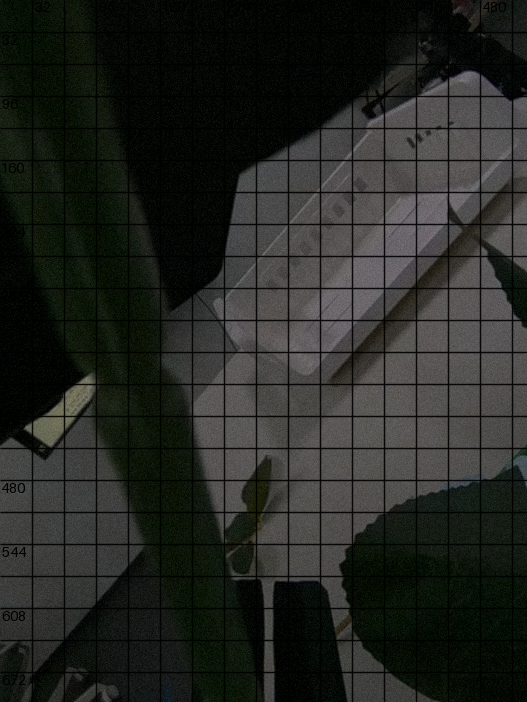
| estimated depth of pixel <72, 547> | 99.9 in |
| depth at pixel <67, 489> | 96.4 in |
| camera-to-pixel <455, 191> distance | 23.7 in |
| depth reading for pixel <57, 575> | 100.6 in |
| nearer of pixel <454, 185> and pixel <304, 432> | pixel <304, 432> |
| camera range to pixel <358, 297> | 24.3 in |
